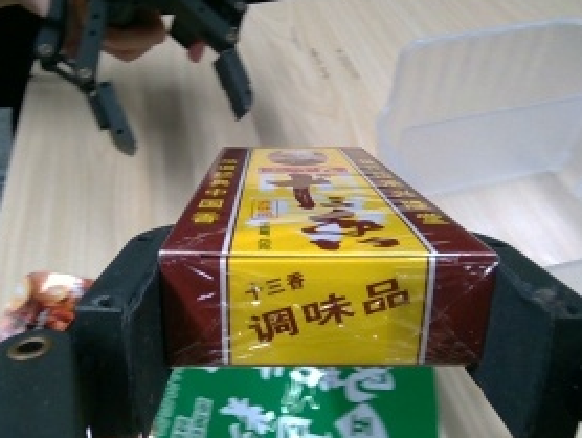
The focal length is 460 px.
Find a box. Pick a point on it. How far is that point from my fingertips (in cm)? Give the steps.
Where the fingertips would meet: at (305, 250), depth ~ 11.2 cm
Box: at (323, 271), depth ~ 7.6 cm
Ahead = object depth - fingertip depth = 7.6 - 11.2 = -3.6 cm
Right of the fingertips ~ 0.0 cm
Down from the fingertips ~ 0.1 cm
Distance = sqrt(ahead**2 + right**2 + down**2) = sqrt((-3.6)**2 + 0.0**2 + 0.1**2) = 3.6 cm
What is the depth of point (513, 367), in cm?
7.3
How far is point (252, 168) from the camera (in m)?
0.156
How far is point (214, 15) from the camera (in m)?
0.273
